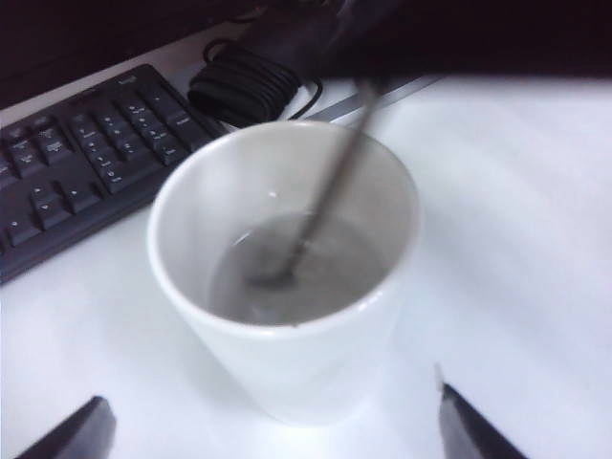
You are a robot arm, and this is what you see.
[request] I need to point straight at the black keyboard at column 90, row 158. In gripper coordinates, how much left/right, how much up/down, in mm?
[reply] 146 millimeters to the left, 22 millimeters down.
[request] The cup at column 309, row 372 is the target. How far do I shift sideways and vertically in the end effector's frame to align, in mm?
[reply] 7 millimeters to the right, 25 millimeters down.
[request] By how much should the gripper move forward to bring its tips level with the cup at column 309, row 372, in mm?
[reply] ~32 millimeters.
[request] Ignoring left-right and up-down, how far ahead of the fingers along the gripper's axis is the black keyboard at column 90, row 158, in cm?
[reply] ~21.9 centimeters.
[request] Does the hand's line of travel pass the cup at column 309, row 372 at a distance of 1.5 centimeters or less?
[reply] No.
